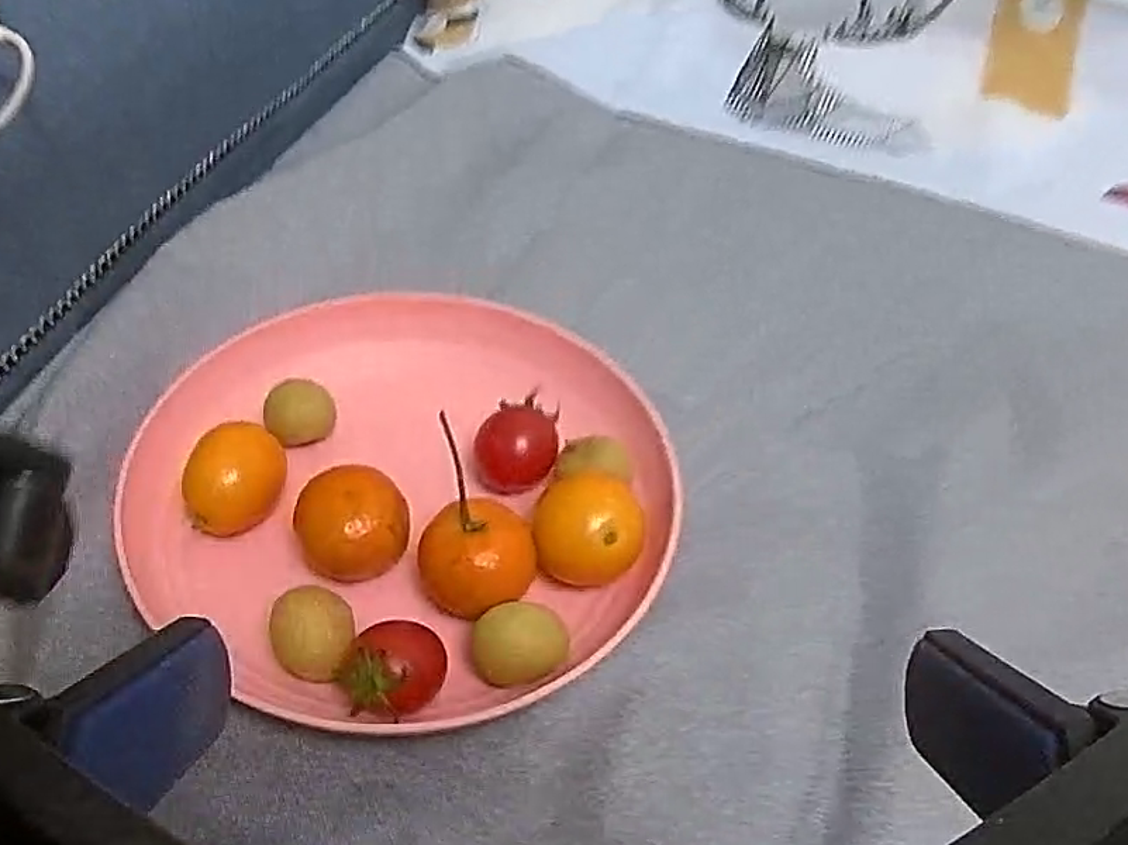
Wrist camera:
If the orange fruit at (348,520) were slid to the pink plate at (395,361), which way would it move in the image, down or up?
up
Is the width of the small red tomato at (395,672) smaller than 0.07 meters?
yep
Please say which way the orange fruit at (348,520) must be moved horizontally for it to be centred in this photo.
right
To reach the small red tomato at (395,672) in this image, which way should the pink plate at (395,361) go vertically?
down
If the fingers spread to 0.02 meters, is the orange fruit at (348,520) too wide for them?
yep
